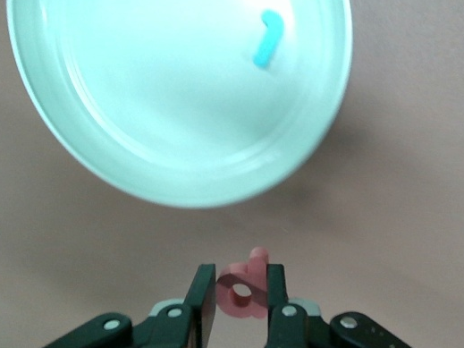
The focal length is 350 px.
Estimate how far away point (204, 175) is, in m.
0.229
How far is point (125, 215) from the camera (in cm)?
26.3
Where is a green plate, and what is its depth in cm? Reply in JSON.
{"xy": [152, 68], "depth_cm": 21.9}
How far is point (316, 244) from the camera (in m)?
0.253
